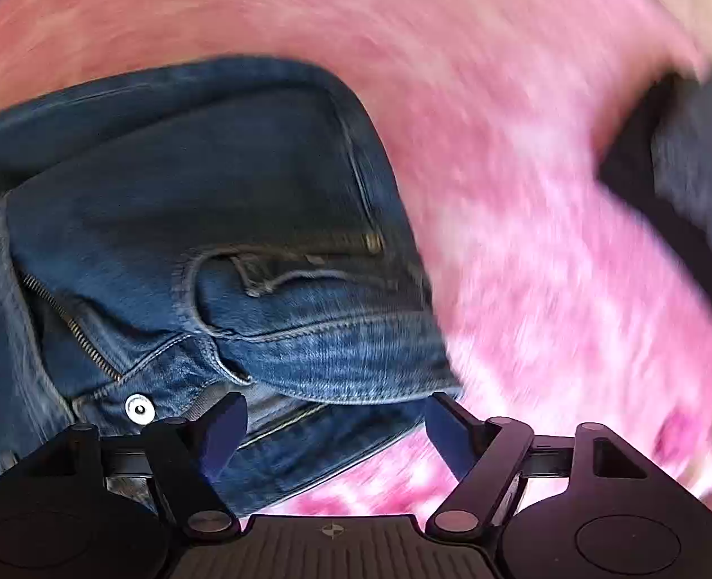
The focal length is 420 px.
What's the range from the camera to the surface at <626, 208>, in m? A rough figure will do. 0.27
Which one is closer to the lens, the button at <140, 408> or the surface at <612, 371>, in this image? button at <140, 408>
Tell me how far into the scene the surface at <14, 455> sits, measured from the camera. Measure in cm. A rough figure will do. 16
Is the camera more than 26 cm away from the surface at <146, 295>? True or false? False.
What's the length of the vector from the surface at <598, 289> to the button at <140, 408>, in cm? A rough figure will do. 28
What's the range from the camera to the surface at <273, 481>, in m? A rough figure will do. 0.18
